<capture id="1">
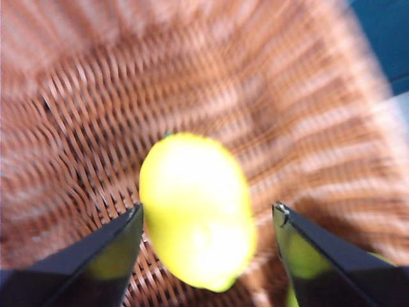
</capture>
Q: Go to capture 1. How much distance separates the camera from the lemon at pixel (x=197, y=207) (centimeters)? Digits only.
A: 13
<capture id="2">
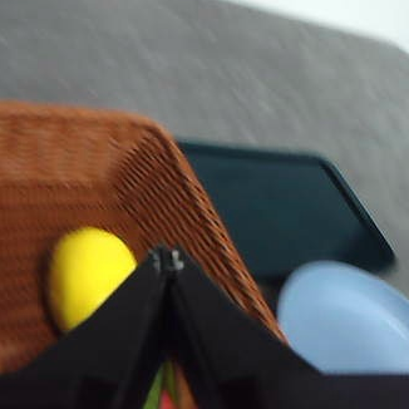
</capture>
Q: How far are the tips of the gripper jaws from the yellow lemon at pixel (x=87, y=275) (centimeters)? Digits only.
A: 21
